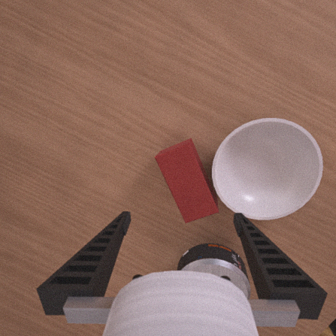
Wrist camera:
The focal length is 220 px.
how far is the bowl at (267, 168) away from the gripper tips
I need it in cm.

11.7 centimetres, roughly.

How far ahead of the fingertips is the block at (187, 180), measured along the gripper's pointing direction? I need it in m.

Still 0.054 metres.

